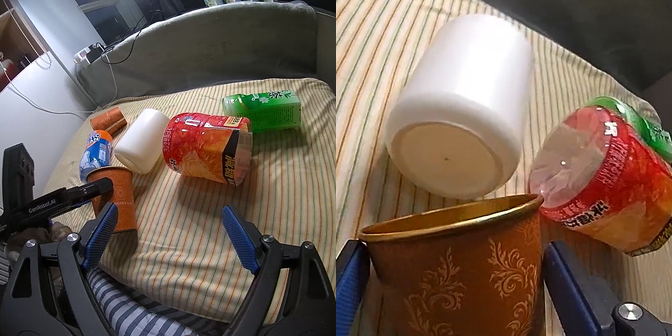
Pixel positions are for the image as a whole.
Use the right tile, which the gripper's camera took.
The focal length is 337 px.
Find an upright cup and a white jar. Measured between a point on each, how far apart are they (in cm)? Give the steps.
Upright cup: pixel (463, 309), depth ≈ 9.6 cm
White jar: pixel (463, 118), depth ≈ 14.6 cm
Gap across the image ≈ 6.4 cm
Depth gap = 14.6 − 9.6 = 5.0 cm
Distance = √(gap across the image² + depth gap²) = √(6.4² + 5.0²) = 8.1 cm
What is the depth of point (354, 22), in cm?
23.1
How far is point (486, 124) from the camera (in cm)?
14.8
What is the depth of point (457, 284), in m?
0.096
